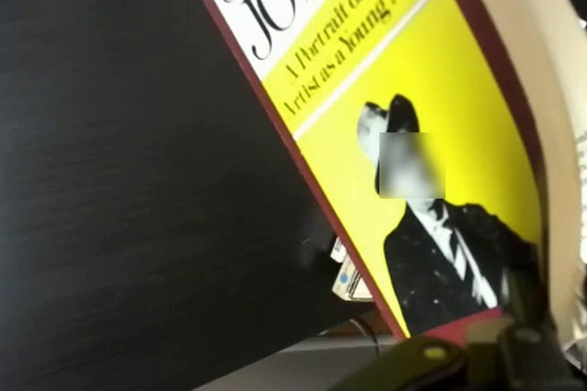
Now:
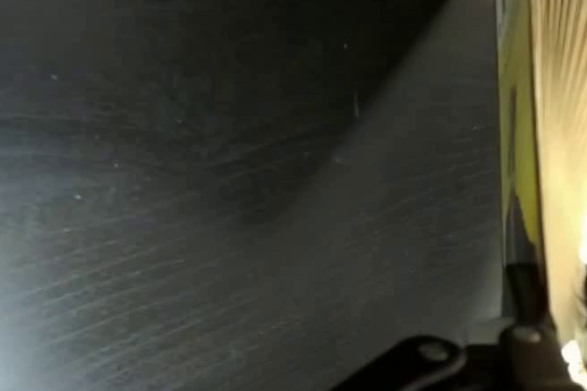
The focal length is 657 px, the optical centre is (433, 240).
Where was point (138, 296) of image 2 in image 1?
out of view
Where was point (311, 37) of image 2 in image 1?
out of view
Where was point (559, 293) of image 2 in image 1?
moved
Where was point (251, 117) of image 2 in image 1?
out of view
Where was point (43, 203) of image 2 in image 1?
out of view
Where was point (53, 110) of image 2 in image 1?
out of view
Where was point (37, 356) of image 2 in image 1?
out of view
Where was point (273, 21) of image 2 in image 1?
out of view
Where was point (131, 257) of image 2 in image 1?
out of view
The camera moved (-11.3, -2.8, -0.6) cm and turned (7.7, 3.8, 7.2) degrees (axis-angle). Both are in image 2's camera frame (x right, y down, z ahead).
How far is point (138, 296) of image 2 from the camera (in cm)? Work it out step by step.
In image 1: out of view, so can't triangulate
Depth by eye ≈ 20.1 cm
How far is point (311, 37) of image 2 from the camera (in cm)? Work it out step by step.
In image 1: out of view, so can't triangulate
Depth by eye ≈ 22.0 cm
